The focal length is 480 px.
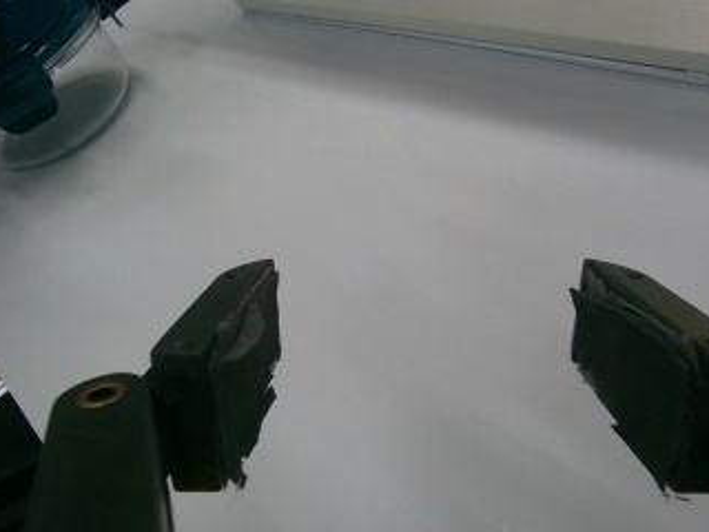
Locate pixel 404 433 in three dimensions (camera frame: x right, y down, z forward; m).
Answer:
(0.018, 0.060, 0.172)

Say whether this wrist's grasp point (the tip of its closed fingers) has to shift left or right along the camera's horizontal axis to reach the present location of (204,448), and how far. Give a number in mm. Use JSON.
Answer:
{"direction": "left", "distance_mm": 38}

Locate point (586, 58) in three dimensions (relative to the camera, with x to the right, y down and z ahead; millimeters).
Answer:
(118, -105, 236)

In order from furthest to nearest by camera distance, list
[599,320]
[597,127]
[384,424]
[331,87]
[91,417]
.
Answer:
[331,87]
[597,127]
[384,424]
[599,320]
[91,417]

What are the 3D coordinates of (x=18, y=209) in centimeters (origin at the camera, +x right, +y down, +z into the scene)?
(-22.2, -3.8, 33.3)

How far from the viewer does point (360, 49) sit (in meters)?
0.314

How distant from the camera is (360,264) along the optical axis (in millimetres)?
219

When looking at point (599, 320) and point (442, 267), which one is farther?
point (442, 267)

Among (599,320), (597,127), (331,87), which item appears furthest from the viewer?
(331,87)

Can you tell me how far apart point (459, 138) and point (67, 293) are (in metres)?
0.226

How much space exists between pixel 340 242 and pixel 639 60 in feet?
0.546

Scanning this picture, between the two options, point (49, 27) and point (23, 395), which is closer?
point (23, 395)

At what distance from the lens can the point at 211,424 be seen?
7.2 centimetres

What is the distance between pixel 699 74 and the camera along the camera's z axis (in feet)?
0.676

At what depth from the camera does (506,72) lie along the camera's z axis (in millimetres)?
258

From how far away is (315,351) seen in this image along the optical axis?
0.665ft

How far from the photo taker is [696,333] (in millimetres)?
67

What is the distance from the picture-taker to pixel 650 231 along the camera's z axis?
18.2 cm

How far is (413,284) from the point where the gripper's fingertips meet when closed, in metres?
0.093

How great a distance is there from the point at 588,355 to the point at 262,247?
7.07 inches

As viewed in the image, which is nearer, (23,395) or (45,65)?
(23,395)

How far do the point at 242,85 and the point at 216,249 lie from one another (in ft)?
0.460

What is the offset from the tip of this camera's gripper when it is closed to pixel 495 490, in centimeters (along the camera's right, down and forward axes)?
(2.9, 6.6, 4.1)

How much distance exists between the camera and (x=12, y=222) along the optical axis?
32.7cm

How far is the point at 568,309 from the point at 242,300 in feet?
0.443

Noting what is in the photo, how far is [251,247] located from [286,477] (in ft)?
0.375

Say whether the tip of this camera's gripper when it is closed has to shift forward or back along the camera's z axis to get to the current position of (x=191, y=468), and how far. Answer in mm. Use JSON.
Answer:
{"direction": "back", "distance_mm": 38}
